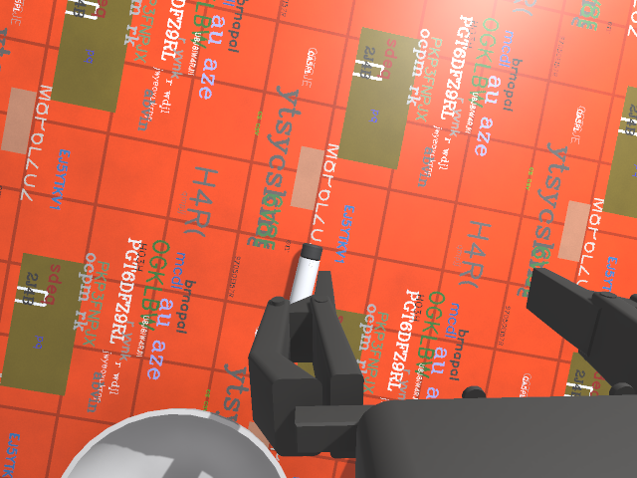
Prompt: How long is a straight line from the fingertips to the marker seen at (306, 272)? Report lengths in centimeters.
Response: 8.4 centimeters

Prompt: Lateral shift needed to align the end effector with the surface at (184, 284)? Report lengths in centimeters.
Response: Left: 13.7 centimeters

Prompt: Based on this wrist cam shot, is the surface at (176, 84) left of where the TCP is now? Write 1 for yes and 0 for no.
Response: 1

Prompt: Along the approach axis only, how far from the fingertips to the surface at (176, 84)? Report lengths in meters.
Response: 0.103 meters

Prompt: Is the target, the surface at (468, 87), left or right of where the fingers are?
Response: Right

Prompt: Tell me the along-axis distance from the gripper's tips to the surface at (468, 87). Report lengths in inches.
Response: 4.3 inches

